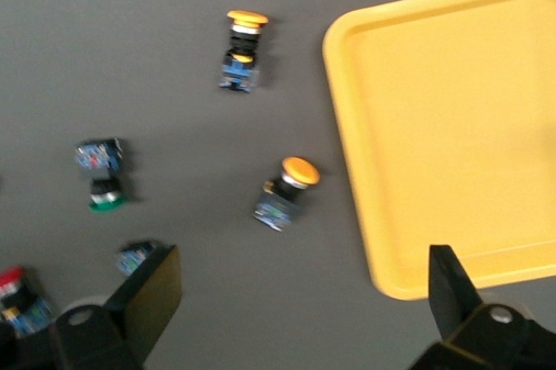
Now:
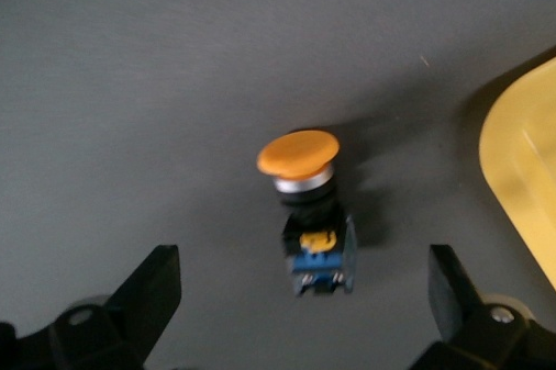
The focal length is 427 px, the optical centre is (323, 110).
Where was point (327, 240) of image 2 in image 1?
[247, 60]
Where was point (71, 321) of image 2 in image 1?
on the gripper
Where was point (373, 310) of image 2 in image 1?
[250, 124]
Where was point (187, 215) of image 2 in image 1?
[173, 38]
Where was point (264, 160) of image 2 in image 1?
[230, 14]
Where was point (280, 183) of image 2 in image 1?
[234, 26]
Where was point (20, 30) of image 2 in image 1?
out of view
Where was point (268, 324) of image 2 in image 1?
[190, 118]
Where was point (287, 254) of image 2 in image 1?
[225, 61]
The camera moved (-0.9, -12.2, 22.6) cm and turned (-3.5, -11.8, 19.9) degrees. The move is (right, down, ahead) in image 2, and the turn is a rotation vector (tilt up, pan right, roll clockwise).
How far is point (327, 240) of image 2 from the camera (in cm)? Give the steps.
Same point in image 1: (247, 60)
Lens distortion: small
Without the rotation = (247, 60) rotated by (3.5, 11.8, -19.9) degrees = (317, 49)
Shift in y = 49 − 240 = -191 px
Pixels from centre = 49 − 110 = -61 px
Depth = (focal length × move down − pixels from centre × move ahead) ÷ shift = (427 × (-12.2) − (-61) × 22.6) ÷ (-191) = (-5209.4 − (-1378.6)) ÷ (-191) = -3830.8 ÷ (-191) = 20.1 cm
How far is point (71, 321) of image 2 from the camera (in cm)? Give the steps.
Same point in image 1: it moves with the camera, so can't triangulate
Estimated depth ≈ 10.4 cm
